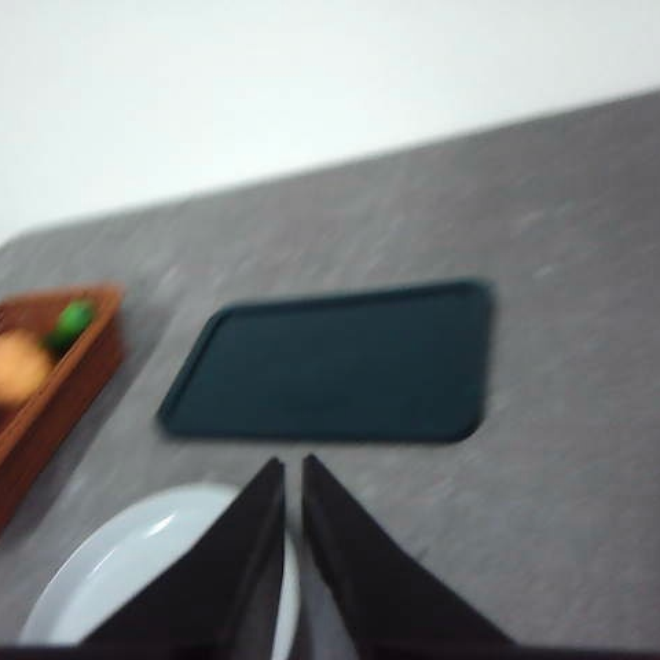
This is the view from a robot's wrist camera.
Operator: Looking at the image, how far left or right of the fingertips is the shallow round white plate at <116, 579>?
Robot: 11.6 centimeters to the left
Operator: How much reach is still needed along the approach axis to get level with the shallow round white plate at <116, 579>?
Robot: 22.1 centimeters
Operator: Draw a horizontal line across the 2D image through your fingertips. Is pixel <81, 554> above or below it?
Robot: below
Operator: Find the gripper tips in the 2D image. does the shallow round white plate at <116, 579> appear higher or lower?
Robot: lower
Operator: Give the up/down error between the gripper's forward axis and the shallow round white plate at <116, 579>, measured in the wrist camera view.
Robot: 23.3 centimeters down
